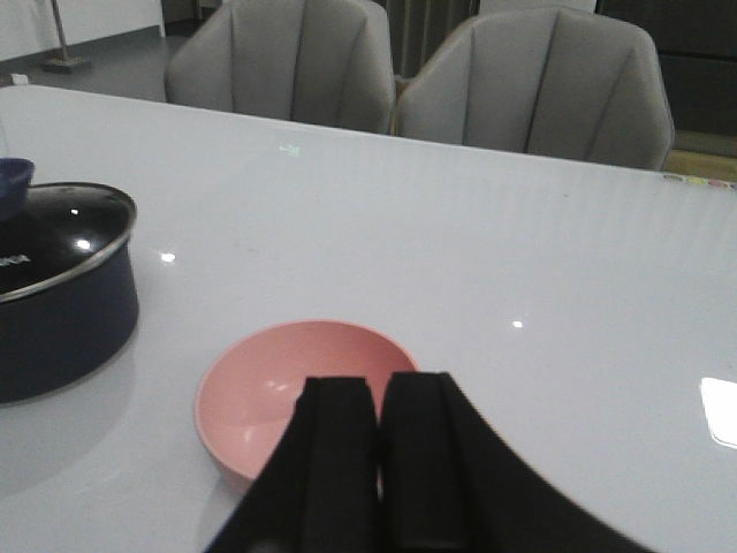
### Give me the depth of the point at column 346, row 31.
~1.148 metres

### The pot seen at column 58, row 289 — depth?
~0.369 metres

### Compare the depth of the point at column 514, row 163 and the point at column 527, row 84; which is closer to the camera?
the point at column 514, row 163

### What is the depth value of the point at column 413, row 96?
~1.072 metres

### I want the one farther from the camera, the point at column 255, row 52 or the point at column 663, row 498.
the point at column 255, row 52

